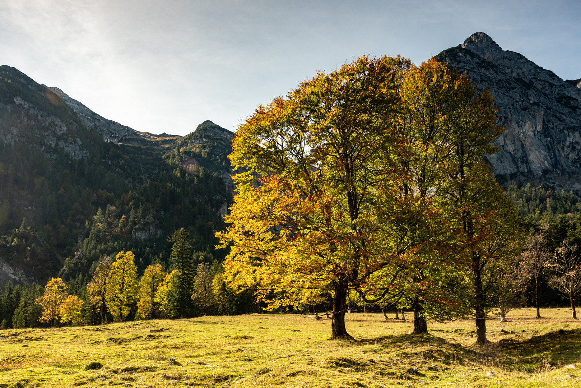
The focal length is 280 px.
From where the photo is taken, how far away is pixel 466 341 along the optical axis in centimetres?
2222

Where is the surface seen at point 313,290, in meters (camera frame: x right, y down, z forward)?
(1.36, 5.66, 16.34)

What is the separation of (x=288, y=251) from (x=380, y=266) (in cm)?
505

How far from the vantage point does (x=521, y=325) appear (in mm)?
31234

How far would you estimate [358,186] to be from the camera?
17750mm

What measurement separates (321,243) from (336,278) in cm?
226

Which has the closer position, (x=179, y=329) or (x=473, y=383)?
(x=473, y=383)

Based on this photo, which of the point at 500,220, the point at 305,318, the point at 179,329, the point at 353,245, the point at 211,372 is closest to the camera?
the point at 211,372

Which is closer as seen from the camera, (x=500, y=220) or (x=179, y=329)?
(x=500, y=220)

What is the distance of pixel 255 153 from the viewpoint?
57.4 feet

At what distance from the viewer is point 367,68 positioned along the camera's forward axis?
16734 millimetres

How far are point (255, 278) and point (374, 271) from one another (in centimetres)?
682

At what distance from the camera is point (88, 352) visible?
19.2 meters

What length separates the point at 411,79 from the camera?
20.9 metres

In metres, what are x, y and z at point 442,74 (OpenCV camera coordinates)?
(11.56, -9.06, 21.12)

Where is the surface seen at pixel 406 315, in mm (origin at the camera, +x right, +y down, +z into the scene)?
(25199, 26527, 60594)

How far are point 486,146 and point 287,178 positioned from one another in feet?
47.1

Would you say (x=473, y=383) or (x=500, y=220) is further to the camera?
(x=500, y=220)

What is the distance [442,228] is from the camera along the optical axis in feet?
50.3

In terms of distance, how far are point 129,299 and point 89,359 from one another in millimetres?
49609

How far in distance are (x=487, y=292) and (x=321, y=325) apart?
25.7 metres

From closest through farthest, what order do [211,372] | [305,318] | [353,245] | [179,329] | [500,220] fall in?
[211,372], [353,245], [500,220], [179,329], [305,318]

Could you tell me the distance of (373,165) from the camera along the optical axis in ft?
61.6
